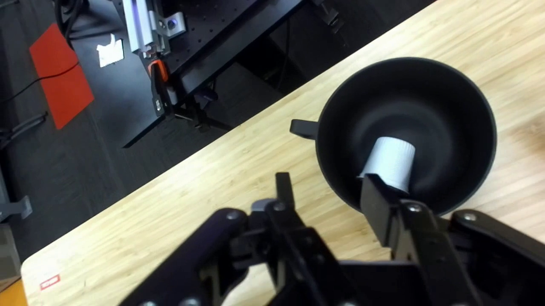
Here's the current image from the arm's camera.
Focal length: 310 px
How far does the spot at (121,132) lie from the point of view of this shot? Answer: about 23 inches
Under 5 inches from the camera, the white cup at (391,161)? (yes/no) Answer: no
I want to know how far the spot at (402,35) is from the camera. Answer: about 13 inches
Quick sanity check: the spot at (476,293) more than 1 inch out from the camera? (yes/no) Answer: yes
